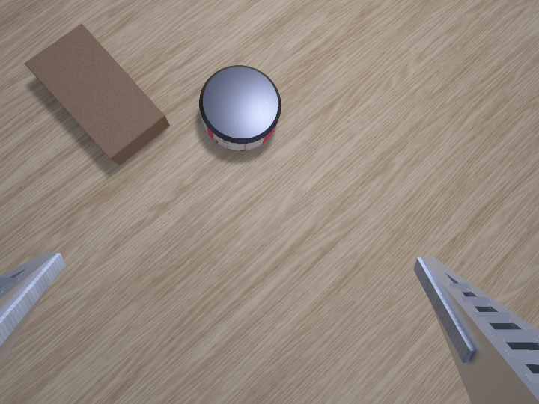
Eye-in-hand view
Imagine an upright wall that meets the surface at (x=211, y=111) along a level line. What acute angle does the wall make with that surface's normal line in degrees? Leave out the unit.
0
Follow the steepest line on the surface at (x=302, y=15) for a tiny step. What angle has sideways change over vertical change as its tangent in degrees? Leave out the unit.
90
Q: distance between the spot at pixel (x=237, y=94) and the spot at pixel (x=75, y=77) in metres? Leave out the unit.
0.160
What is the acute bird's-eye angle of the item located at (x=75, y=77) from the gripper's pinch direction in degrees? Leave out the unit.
47
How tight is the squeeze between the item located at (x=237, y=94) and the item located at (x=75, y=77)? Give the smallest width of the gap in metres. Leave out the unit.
0.035
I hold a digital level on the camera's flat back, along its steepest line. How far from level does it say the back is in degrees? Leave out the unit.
10
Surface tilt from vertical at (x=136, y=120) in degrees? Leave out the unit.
90
